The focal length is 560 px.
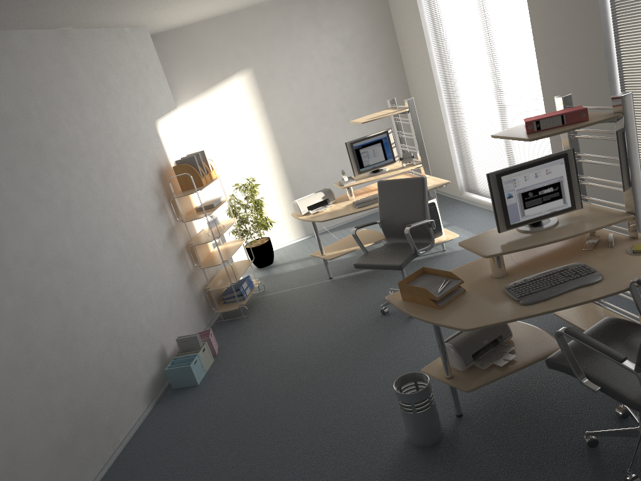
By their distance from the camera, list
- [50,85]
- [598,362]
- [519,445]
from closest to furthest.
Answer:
[598,362], [519,445], [50,85]

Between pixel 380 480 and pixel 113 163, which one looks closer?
pixel 380 480

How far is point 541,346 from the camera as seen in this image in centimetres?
327

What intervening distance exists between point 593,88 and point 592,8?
591mm

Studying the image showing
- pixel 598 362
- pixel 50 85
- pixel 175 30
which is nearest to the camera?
pixel 598 362

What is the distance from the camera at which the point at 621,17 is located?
12.8 ft

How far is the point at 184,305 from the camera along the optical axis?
534 cm

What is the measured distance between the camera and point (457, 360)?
3.24 m

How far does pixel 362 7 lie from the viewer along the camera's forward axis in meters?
7.08

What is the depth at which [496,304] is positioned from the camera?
2.97 m

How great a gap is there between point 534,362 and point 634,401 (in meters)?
0.81

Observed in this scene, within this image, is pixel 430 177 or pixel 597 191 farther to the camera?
pixel 430 177

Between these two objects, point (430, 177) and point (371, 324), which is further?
point (430, 177)

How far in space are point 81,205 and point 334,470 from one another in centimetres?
268

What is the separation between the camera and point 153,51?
5787 millimetres

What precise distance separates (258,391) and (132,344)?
3.63 ft

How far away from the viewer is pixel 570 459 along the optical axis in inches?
110

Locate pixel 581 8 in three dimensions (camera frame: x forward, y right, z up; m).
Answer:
(4.13, 1.94, 1.72)

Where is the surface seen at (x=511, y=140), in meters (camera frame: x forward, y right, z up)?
(5.75, 1.98, 1.03)

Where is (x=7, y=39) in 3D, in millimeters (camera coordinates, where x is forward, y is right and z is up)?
(3851, -2173, 1396)

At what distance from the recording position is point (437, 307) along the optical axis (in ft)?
10.2

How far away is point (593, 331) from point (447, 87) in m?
4.43

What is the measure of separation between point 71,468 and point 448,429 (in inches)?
95.5
